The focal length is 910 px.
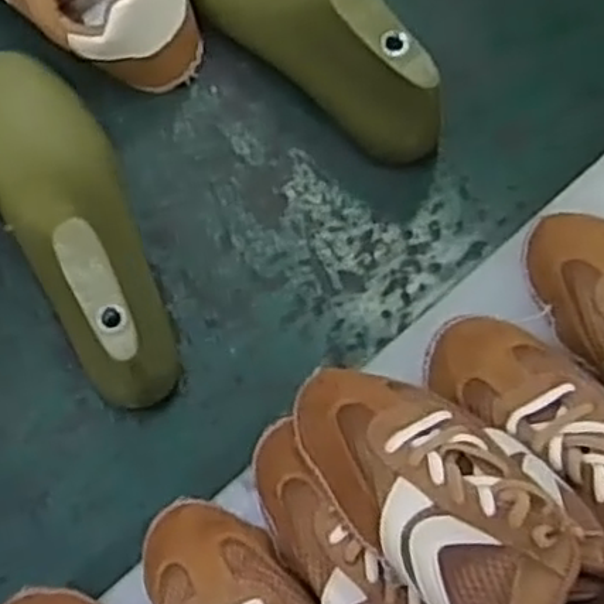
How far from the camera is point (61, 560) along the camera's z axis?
20.55 inches

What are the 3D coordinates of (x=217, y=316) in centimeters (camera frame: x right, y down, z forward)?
(-5.5, 1.0, 58.9)

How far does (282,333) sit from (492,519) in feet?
0.75

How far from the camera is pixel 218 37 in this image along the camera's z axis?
0.65 meters

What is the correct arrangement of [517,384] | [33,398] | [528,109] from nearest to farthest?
[517,384], [33,398], [528,109]

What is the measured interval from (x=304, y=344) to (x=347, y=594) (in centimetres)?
19.1

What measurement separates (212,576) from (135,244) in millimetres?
224

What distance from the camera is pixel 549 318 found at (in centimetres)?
53.4

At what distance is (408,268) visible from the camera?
23.65 inches

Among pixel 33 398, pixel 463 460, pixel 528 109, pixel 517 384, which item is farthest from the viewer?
pixel 528 109

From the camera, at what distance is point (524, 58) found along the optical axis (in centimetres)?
69.9

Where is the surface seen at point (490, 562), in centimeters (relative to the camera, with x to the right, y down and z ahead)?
(7.9, 10.9, 37.8)

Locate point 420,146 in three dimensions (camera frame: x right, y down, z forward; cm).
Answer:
(7.3, -9.5, 58.9)

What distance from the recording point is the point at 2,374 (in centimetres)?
57.2

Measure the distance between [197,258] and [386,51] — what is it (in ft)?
0.56

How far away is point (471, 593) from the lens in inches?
14.78

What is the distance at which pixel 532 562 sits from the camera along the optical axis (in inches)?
14.73

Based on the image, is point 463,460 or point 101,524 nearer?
point 463,460

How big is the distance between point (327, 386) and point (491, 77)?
0.32 meters

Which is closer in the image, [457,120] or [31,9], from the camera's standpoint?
[31,9]

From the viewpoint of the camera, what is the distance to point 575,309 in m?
0.51

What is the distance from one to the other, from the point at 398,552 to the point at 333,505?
0.190ft

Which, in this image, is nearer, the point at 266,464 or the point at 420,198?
the point at 266,464
